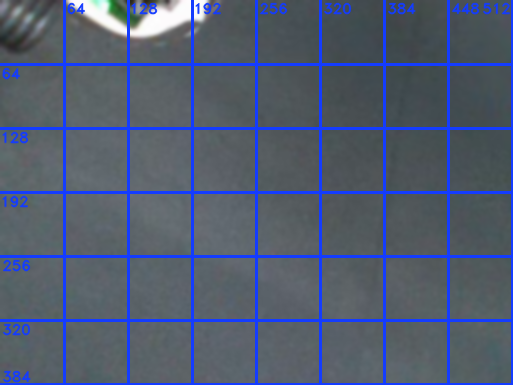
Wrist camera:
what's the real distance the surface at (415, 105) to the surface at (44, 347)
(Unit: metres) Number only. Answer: 0.302
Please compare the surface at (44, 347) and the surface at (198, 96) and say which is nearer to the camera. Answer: surface at (44, 347)
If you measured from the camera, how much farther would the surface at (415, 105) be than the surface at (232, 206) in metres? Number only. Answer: 0.111
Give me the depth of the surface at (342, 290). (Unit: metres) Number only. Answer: 0.353
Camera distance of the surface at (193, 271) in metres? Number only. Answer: 0.312
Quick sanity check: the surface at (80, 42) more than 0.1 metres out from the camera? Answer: Yes.
